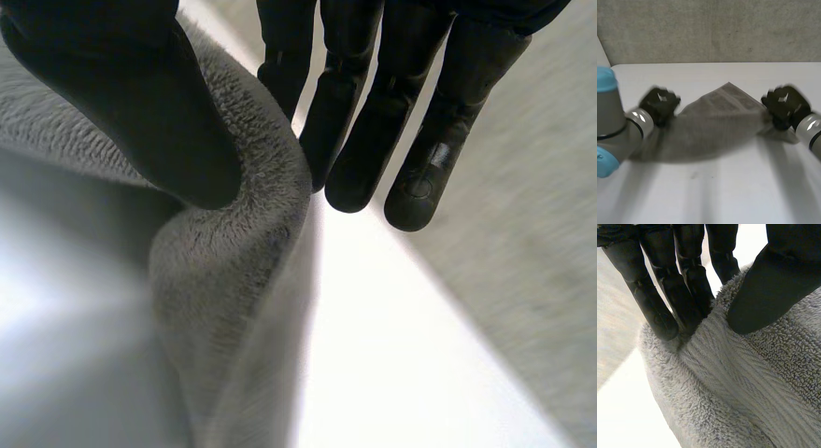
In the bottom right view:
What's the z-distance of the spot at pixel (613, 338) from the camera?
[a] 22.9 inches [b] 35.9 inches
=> a
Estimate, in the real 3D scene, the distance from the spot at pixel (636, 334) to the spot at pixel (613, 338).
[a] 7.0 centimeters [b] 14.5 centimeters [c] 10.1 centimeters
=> a
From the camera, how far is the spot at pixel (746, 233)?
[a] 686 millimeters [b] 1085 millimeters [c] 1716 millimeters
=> a
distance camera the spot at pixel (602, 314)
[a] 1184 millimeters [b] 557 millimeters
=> b
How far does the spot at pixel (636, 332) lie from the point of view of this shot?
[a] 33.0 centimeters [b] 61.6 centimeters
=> b
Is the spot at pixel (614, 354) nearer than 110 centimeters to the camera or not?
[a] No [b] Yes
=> b
